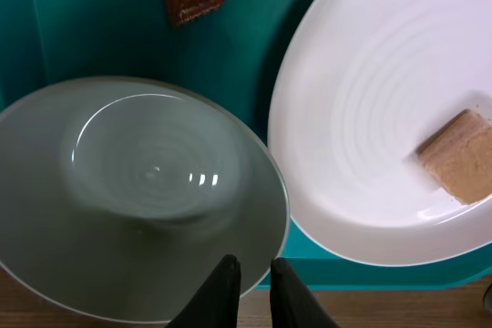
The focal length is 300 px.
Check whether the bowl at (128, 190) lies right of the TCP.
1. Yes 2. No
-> 2
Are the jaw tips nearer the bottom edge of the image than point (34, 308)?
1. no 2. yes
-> 1
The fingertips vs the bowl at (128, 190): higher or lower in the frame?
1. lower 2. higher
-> 1
